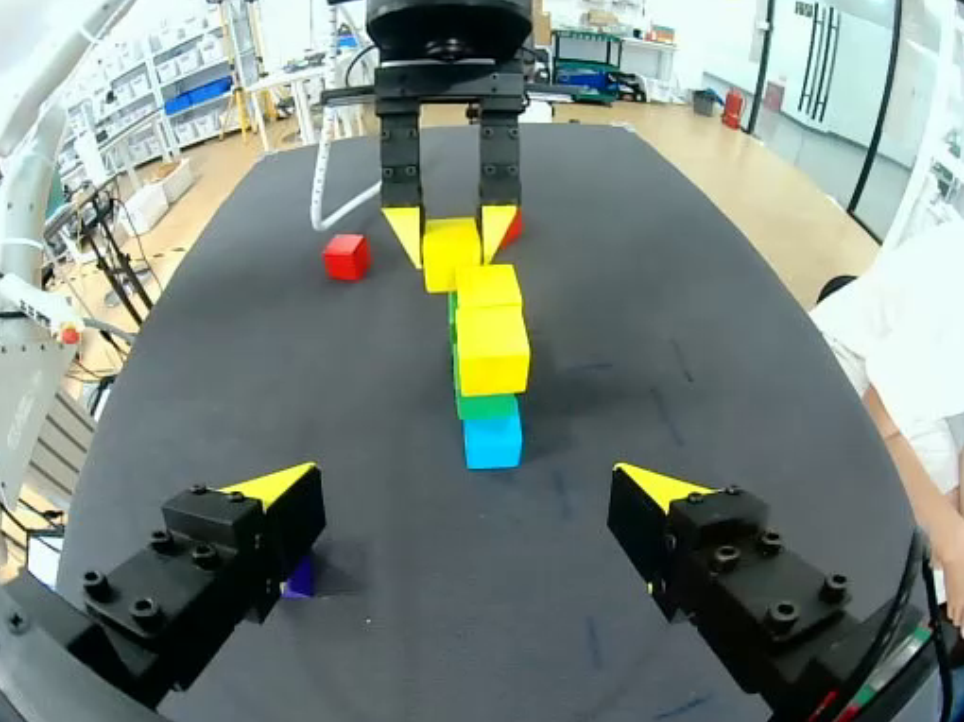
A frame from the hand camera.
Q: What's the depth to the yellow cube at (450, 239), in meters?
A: 0.212 meters.
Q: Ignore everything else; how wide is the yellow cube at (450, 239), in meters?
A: 0.032 meters.
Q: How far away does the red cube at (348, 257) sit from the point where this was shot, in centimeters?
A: 32.4 centimeters.
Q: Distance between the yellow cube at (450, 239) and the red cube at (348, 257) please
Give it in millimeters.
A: 149 millimeters.
